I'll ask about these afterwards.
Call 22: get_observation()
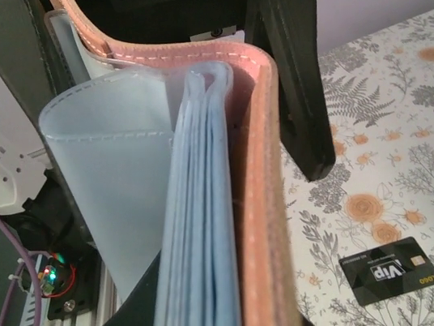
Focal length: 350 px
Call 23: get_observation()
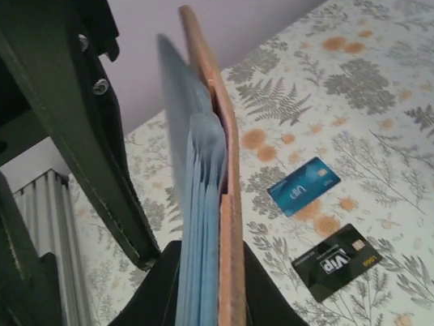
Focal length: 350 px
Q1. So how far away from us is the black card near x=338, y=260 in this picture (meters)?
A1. 0.388

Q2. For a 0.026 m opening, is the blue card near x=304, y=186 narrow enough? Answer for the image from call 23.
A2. no

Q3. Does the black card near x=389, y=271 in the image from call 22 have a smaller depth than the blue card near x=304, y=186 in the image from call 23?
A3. yes

